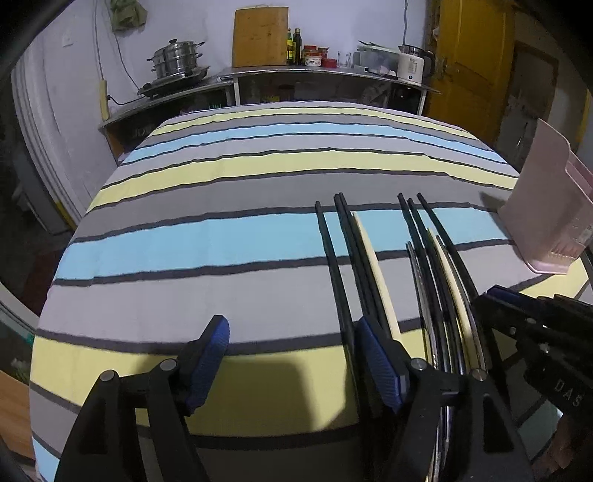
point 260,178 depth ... 20.3 cm
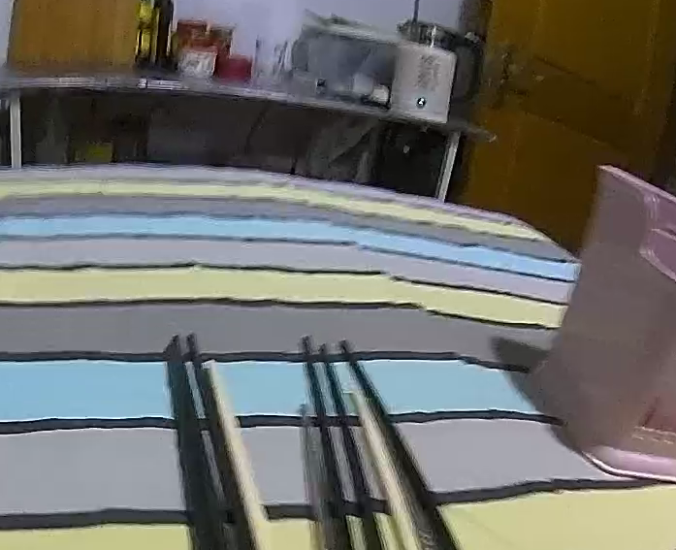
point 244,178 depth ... 60.0 cm
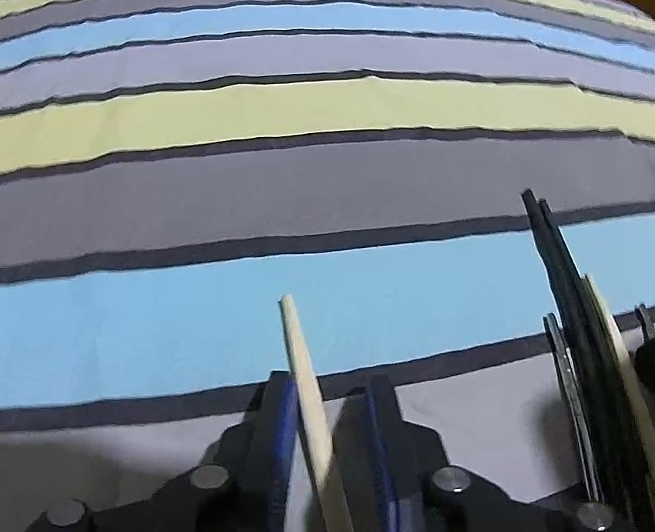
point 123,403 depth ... 11.9 cm
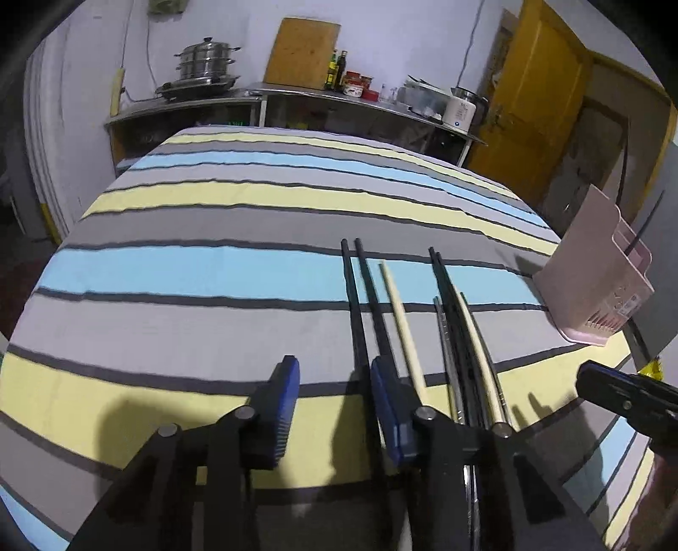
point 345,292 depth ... 16.7 cm
